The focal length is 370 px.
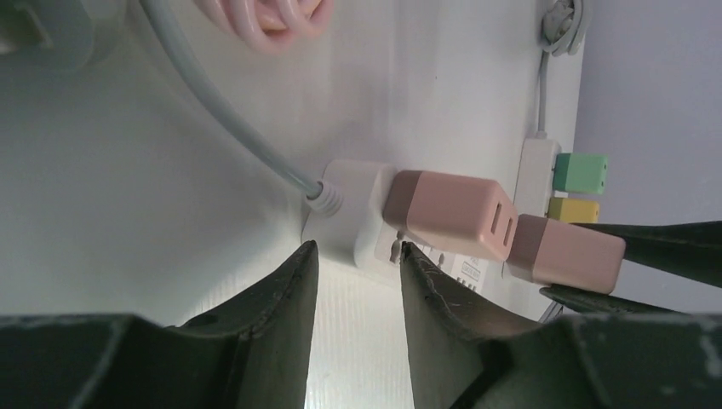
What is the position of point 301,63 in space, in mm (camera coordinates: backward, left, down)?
(-153, 26, -60)

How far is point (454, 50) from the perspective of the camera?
10.05 inches

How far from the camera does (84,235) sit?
4.02 inches

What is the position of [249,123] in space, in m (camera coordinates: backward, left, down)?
(-0.138, 0.043, -0.031)

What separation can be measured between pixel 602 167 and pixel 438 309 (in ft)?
1.238

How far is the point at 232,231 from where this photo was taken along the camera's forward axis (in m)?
0.139

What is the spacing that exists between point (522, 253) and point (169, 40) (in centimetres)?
16.0

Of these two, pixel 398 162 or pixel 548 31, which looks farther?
pixel 548 31

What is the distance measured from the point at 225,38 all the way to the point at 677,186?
71.8 centimetres

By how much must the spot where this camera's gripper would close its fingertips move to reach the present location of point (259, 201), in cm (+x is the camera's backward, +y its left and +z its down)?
(0.3, 4.0, -1.9)

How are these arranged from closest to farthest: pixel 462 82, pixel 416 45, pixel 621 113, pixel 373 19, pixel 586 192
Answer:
pixel 373 19 < pixel 416 45 < pixel 462 82 < pixel 586 192 < pixel 621 113

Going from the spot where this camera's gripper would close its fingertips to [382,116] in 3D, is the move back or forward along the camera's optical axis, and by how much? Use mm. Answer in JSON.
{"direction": "forward", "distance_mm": 52}

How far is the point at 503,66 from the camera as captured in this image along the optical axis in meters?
0.330

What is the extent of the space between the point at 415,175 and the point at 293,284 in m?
0.078

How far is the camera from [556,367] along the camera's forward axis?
0.034m

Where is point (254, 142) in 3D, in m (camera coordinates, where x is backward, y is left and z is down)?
(-0.132, 0.039, -0.023)

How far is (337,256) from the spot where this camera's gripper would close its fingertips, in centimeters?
1.2

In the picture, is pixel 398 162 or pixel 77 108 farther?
pixel 398 162

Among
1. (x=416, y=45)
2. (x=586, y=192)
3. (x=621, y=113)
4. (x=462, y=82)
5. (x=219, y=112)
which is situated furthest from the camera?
(x=621, y=113)

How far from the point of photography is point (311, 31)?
0.445 feet

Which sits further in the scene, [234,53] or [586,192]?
[586,192]

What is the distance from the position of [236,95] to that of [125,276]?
7.1 cm

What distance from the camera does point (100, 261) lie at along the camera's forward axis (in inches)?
4.16

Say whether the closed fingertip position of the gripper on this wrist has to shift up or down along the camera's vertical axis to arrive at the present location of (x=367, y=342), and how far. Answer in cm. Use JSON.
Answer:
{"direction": "down", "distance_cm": 6.4}

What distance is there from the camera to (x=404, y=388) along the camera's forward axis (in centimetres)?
26.1

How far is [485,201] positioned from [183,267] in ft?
0.361

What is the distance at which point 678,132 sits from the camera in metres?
0.571
